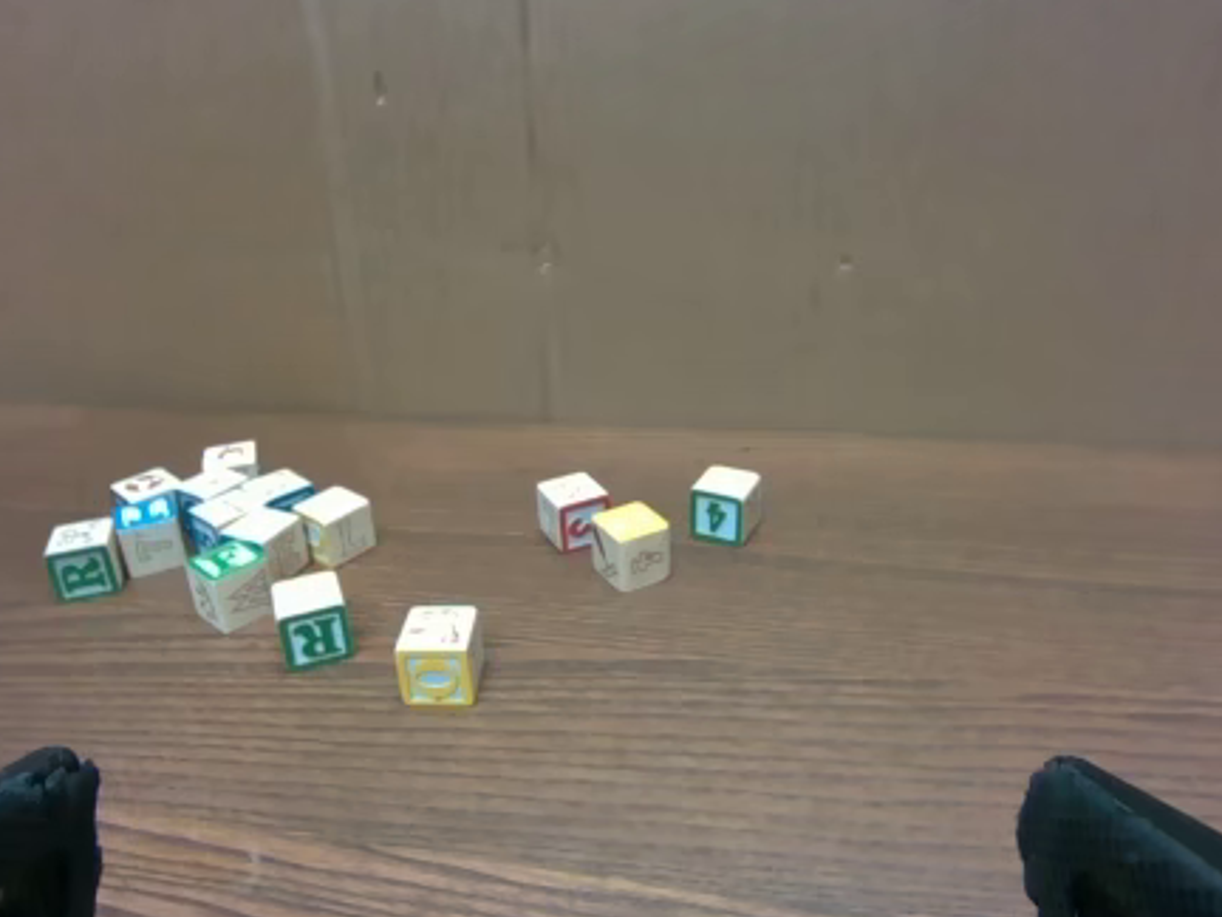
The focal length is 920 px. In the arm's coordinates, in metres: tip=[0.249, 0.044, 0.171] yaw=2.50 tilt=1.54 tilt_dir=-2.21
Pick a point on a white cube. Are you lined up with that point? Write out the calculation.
White cube: pixel (569, 496)
Spot straight below the gripper: below the picture
Gap right in the picture: about -0.017 m
Gap up in the picture: about 0.355 m
Picture right, in the arm's axes = (cos(yaw), sin(yaw)) = (cos(2.50), sin(2.50)) = (-0.801, 0.598)
Picture up, in the arm's axes = (-sin(yaw), cos(yaw)) = (-0.598, -0.801)
Move = gap right * picture right + gap up * picture up = -0.017 * (-0.801, 0.598) + 0.355 * (-0.598, -0.801) = (-0.199, -0.295) m
Goal = tip + move = (0.249, 0.044) + (-0.199, -0.295) = (0.050, -0.251) m
Length of the move = sqrt((-0.199)^2 + (-0.295)^2) = 0.356 m
Lined up (within 0.02 m)? 0.356 >= 0.02, so no
